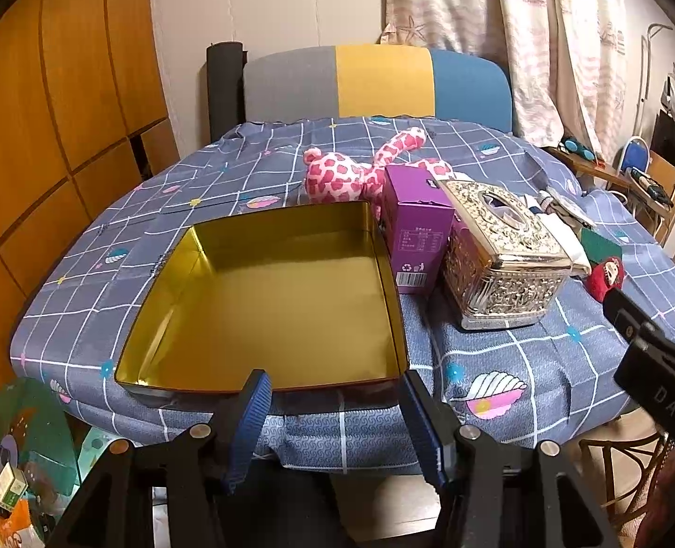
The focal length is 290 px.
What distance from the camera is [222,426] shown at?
7.4 cm

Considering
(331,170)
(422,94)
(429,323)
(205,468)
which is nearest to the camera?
(205,468)

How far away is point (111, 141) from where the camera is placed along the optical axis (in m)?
0.778

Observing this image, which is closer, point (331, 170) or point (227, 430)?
point (227, 430)

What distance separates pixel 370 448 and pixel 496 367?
146mm

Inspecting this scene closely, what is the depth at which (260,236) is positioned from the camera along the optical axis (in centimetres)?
42.6

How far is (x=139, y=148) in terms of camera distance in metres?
0.963

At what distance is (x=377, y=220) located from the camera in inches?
14.50

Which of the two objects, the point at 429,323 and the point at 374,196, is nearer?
the point at 429,323

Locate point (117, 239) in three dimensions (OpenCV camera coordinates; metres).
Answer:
(-0.499, -0.092, 0.517)

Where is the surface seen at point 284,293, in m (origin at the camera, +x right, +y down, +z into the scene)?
(-0.064, 0.023, 0.345)

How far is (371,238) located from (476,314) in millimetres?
193

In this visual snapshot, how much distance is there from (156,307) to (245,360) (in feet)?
0.457

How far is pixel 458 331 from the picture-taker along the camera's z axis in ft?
0.918

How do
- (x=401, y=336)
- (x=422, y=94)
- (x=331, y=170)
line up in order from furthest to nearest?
(x=422, y=94) > (x=331, y=170) > (x=401, y=336)

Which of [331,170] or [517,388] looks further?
[331,170]

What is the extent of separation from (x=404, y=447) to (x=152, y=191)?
0.864m

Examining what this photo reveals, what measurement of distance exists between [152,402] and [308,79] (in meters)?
1.143

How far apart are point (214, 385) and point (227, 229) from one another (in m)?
0.245

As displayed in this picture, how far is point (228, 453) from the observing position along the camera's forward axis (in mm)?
64

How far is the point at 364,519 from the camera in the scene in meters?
0.521

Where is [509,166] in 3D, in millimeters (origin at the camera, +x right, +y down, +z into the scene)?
(478, -309, 663)

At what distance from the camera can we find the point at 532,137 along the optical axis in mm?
972
